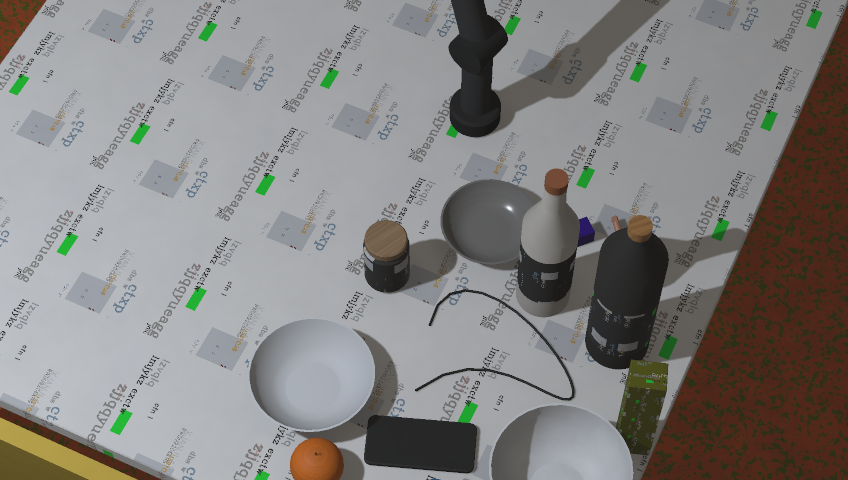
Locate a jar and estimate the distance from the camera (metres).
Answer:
(386, 256), 2.411 metres

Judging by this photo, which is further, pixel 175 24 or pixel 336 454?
pixel 175 24

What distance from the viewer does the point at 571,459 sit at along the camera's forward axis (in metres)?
2.364

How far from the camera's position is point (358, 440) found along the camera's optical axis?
238.4 cm

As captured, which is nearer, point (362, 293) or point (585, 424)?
point (585, 424)

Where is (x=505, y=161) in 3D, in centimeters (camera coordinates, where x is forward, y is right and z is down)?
(261.1, 12.0, -11.5)

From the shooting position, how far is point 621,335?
92.59 inches

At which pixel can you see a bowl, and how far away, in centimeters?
[311, 374], 242.9 centimeters

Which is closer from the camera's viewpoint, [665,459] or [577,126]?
[577,126]

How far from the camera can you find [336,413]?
2393 mm

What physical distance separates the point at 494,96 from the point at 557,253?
1.260 feet

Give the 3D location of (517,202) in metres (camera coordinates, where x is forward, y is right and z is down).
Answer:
(2.554, 0.134, -0.054)

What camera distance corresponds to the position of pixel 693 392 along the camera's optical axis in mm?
3129

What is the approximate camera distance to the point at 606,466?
234.1cm

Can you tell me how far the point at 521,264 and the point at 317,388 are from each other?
325 millimetres

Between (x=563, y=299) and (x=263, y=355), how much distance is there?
0.420 meters

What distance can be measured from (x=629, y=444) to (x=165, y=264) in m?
0.702

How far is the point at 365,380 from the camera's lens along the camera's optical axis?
2398 millimetres

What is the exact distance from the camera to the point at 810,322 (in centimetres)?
320.0
